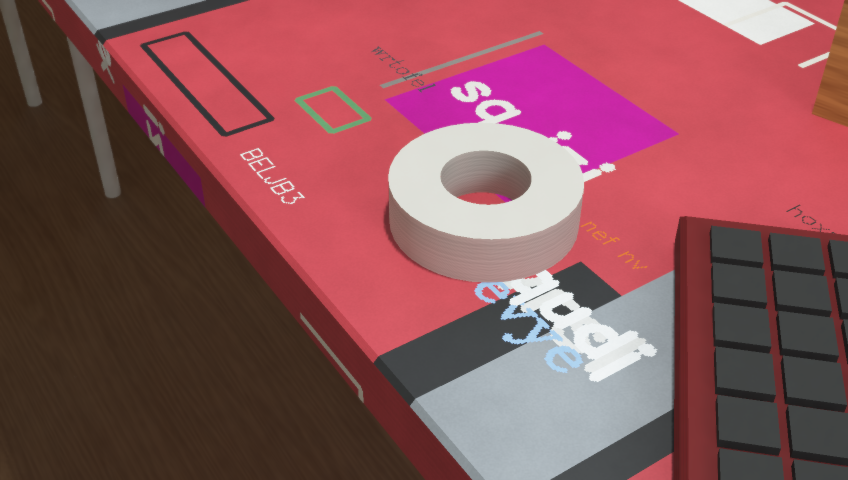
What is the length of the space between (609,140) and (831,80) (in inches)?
3.66

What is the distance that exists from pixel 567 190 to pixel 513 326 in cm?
5.5

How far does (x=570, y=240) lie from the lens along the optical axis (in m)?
0.356

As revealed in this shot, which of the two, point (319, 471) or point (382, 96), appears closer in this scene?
point (382, 96)

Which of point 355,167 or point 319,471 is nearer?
point 355,167

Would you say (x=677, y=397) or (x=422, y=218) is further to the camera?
(x=422, y=218)

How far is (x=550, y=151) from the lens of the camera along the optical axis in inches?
14.68

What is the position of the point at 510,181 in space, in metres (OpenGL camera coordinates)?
(0.032, 0.021, -0.378)

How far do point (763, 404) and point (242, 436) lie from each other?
1.231m

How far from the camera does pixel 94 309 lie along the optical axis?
1638 millimetres

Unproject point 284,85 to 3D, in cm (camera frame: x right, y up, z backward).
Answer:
(-6.0, 6.6, -44.3)

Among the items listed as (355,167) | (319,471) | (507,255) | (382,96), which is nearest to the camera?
(507,255)

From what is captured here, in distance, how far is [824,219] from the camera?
1.226 ft

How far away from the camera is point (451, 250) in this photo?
34.1 cm

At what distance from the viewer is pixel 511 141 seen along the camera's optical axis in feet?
1.239

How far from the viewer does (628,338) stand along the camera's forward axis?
32.7 centimetres

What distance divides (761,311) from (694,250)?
35 mm

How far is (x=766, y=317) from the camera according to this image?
12.21 inches

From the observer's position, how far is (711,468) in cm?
27.1

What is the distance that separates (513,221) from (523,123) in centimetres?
9.0

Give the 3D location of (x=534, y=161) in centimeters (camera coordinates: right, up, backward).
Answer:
(3.9, 2.8, -36.8)

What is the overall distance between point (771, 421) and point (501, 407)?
7.6 cm

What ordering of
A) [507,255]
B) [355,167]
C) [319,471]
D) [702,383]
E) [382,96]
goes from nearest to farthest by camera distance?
[702,383], [507,255], [355,167], [382,96], [319,471]
